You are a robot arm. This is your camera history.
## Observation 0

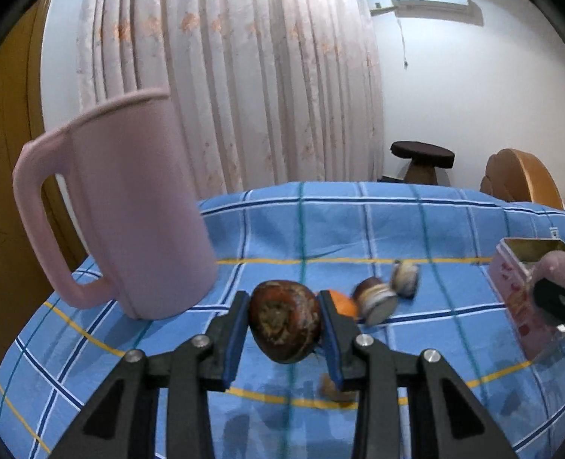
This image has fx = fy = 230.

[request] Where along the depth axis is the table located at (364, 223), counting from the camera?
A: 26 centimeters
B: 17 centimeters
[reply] A: 26 centimeters
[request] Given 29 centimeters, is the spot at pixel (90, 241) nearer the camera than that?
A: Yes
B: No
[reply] A: Yes
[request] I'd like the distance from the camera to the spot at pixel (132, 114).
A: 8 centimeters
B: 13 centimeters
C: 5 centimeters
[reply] B: 13 centimeters
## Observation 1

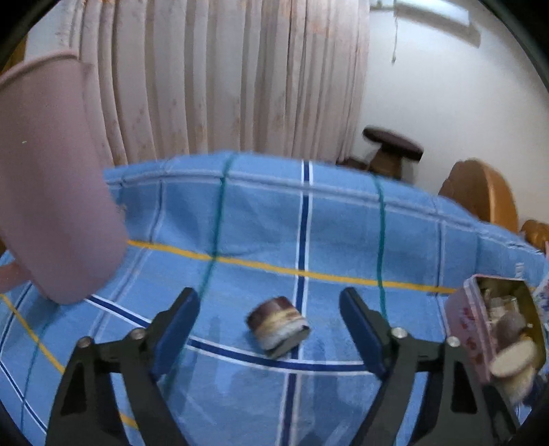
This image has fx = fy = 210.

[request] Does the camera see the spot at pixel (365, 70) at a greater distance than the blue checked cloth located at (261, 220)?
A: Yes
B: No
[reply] A: Yes
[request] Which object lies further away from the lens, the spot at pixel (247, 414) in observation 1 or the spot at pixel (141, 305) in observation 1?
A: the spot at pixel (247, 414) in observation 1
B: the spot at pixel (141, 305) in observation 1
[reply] B: the spot at pixel (141, 305) in observation 1
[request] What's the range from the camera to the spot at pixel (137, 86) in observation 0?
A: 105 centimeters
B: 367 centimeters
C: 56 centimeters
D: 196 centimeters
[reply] C: 56 centimeters
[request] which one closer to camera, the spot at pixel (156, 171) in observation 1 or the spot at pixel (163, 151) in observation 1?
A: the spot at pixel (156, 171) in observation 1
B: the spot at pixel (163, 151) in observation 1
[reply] A: the spot at pixel (156, 171) in observation 1
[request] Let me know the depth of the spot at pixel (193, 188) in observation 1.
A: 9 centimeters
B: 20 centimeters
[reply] B: 20 centimeters
